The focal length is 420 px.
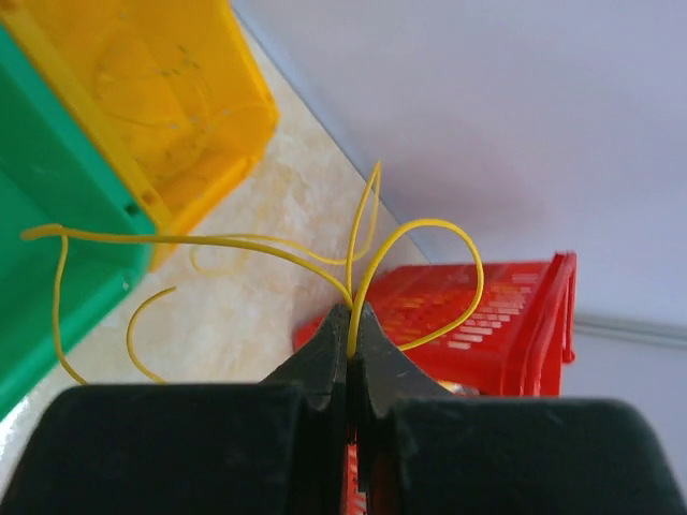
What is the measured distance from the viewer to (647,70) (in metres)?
0.31

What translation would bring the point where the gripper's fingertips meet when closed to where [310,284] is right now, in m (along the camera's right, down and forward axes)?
(-0.043, 0.010, 0.312)

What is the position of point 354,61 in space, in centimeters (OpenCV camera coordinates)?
(0.5, -18.0, 38.2)

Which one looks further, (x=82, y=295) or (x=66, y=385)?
(x=66, y=385)

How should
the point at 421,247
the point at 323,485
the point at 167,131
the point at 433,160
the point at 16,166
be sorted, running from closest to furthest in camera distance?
the point at 323,485 < the point at 16,166 < the point at 167,131 < the point at 433,160 < the point at 421,247

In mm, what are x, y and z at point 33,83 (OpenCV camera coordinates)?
(-126, -70, 166)

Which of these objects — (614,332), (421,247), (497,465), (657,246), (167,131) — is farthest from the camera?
(614,332)

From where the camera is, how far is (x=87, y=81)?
0.25 m

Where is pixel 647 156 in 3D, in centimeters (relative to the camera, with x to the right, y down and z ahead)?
(28.1, -9.6, 39.0)

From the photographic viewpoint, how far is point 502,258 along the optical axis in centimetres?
70.3

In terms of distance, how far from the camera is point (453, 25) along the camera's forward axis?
0.32 m

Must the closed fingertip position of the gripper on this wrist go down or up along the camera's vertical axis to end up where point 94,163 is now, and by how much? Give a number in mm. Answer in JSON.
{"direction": "up", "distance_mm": 62}

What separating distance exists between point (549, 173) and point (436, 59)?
0.637 feet

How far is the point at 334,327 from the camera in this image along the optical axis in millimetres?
114

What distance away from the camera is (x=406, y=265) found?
616mm

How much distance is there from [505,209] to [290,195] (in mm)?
299

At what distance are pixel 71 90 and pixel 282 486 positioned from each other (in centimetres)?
20.4

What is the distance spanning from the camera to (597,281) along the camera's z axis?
0.69 meters

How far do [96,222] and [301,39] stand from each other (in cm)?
25.3

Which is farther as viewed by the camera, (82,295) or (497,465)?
(82,295)

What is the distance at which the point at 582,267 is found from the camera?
657 millimetres

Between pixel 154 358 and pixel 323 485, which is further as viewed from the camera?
pixel 154 358

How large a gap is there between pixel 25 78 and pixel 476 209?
0.52 metres

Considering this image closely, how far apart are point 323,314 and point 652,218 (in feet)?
1.30

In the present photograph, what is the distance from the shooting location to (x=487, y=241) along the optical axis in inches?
26.22

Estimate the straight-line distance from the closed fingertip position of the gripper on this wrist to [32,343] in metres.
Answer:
0.17

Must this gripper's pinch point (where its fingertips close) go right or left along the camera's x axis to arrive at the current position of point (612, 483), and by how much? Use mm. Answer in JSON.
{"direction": "right", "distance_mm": 18}
